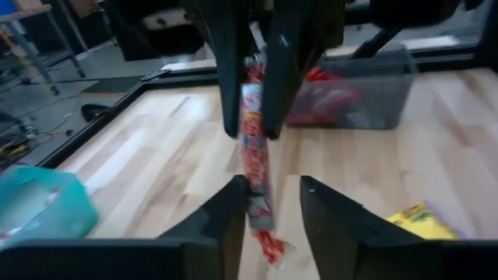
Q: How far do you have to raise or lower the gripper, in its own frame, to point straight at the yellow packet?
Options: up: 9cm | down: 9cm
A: down: 9cm
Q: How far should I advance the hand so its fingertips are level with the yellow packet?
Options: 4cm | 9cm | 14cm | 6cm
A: 9cm
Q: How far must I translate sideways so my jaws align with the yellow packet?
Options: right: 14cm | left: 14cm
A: right: 14cm
